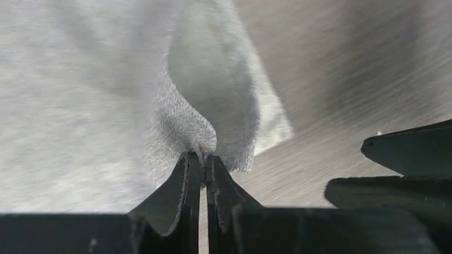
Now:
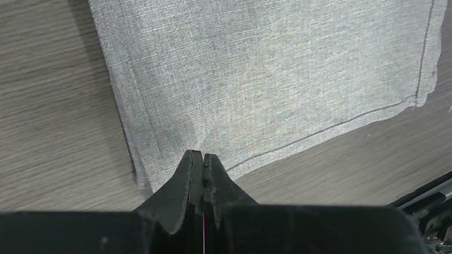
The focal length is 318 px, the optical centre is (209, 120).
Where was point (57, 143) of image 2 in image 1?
out of view
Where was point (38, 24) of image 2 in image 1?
out of view
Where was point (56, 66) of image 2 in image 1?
out of view
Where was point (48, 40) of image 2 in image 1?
out of view
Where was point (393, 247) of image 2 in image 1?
on the gripper
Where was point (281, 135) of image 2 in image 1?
hidden
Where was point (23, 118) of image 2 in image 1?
out of view
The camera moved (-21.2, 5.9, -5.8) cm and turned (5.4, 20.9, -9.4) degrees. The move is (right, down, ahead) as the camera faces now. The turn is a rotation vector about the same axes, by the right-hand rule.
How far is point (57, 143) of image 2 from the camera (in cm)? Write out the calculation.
In image 1: out of view, so can't triangulate
Estimated depth ≈ 16.6 cm
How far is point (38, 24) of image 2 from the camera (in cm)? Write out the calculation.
In image 1: out of view, so can't triangulate
Estimated depth ≈ 14.0 cm
